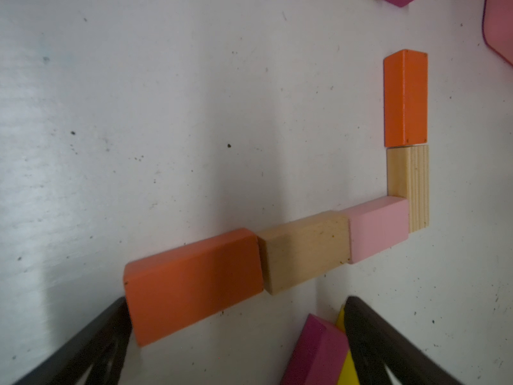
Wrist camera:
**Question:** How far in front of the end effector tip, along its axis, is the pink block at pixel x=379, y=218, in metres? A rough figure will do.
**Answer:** About 0.06 metres, forward only.

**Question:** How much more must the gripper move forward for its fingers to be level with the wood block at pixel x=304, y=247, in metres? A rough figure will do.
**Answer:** Looks like 0.03 metres.

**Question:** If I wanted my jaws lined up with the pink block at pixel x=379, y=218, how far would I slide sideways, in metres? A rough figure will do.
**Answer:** About 0.10 metres right.

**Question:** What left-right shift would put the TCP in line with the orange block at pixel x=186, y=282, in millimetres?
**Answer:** Probably 22 millimetres left.

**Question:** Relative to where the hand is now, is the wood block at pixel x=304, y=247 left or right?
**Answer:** My answer: right.

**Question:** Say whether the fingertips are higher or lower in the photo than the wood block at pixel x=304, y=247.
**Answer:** In the photo, the fingertips appear lower than the wood block at pixel x=304, y=247.

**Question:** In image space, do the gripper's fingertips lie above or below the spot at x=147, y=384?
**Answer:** In the picture, the gripper's fingertips are above the spot at x=147, y=384.

